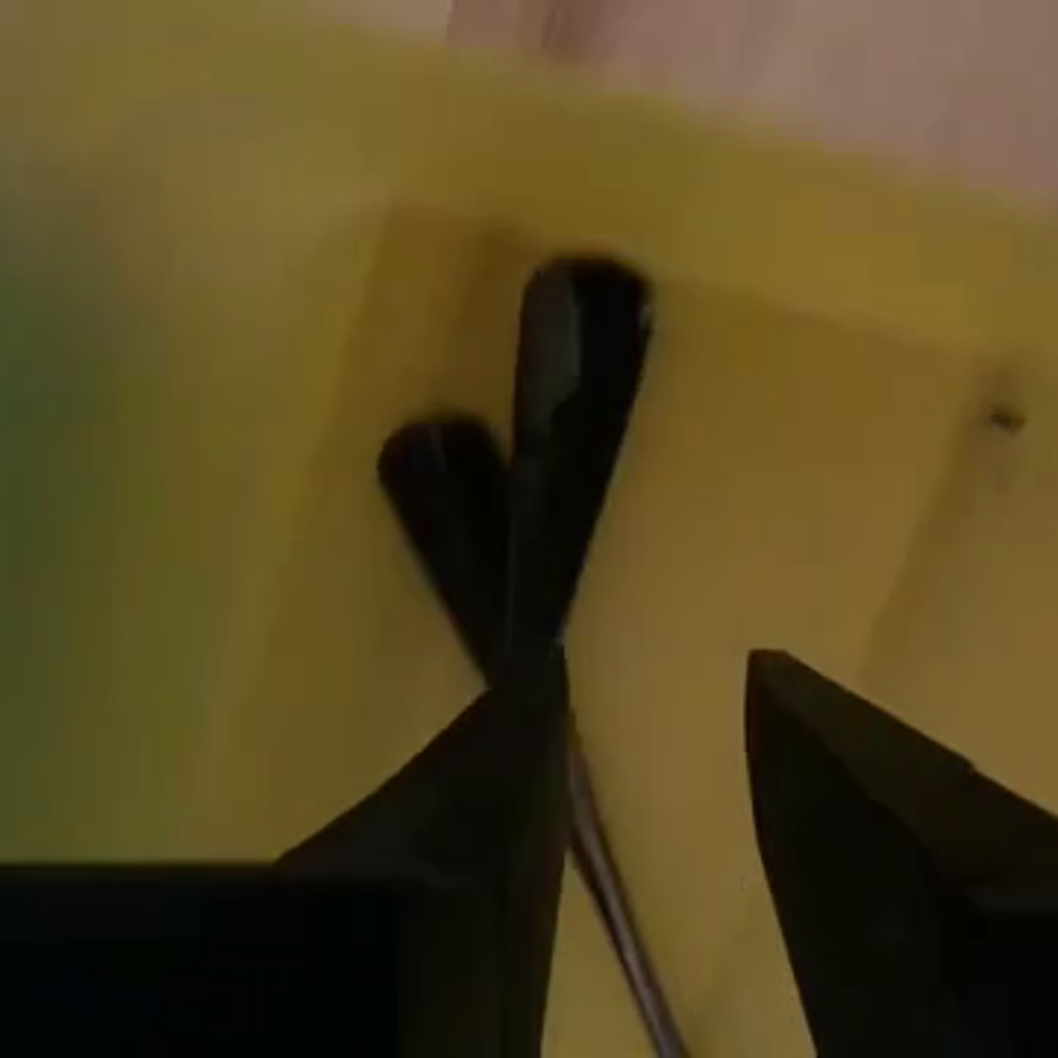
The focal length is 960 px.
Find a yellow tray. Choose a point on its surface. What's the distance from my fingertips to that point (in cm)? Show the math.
Where the fingertips would meet: pixel (682, 704), depth ≈ 11.0 cm
Yellow tray: pixel (1047, 468), depth ≈ 15.1 cm
Forward = object depth − fingertip depth = 15.1 − 11.0 = 4.1 cm
Right of the fingertips ≈ 6.2 cm
Down from the fingertips ≈ -3.0 cm
Distance = √(forward² + right² + down²) = √(4.1² + 6.2² + (-3.0)²) = 8.0 cm
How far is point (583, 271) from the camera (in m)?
0.141
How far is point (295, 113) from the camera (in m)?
0.141
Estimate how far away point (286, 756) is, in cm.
16.2
